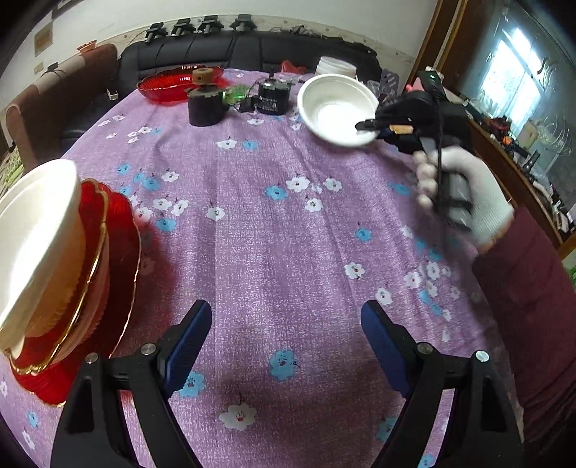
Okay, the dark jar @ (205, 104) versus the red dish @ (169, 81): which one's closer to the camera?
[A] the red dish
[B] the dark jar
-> B
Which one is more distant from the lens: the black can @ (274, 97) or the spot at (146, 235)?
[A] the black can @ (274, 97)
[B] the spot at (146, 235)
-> A
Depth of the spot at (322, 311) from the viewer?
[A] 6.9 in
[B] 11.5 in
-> A
